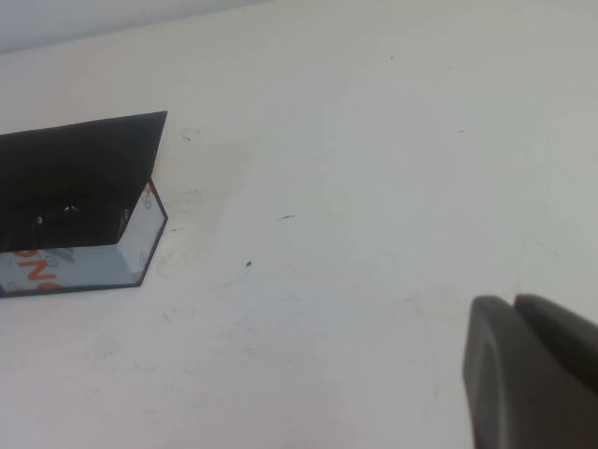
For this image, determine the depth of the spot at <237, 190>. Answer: 41.4 cm
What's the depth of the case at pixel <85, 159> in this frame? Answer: 38.3 cm
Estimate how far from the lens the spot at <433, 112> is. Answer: 44.7 cm
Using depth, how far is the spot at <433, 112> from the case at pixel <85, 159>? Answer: 26.4 cm
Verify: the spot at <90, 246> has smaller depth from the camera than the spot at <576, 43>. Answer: Yes
